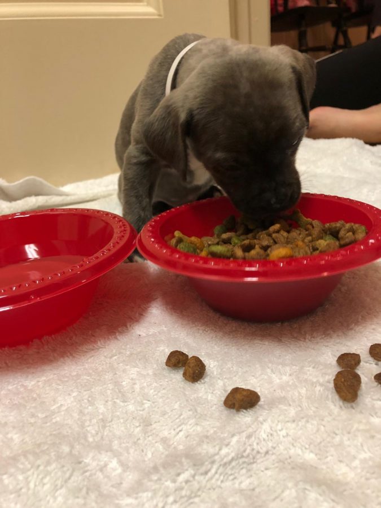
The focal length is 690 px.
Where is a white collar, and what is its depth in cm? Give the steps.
Location: (175, 66)
Edge pixels: (165, 96), (195, 40)
Size in the image = √((195 - 165)² + (96 - 40)²) = 64 px
Physical size ≈ 4.1 cm
Distance from the camera = focal length · physical size / size in the image = 690 · 4.1 / 64 = 44.2 cm
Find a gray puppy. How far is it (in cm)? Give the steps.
Location: (215, 128)
Edge pixels: (120, 183), (313, 71)
Size in the image = √((313 - 120)² + (183 - 71)²) = 223 px
Physical size ≈ 12.9 cm
Distance from the camera = focal length · physical size / size in the image = 690 · 12.9 / 223 = 39.9 cm
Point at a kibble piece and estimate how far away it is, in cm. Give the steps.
Location: (241, 399)
Edge pixels: (223, 401), (260, 397)
Size in the image = √((260 - 223)² + (401 - 397)²) = 37 px
Physical size ≈ 1.6 cm
Distance from the camera = focal length · physical size / size in the image = 690 · 1.6 / 37 = 29.8 cm
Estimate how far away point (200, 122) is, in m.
0.39
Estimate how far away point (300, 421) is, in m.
0.30
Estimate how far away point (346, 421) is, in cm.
29.9
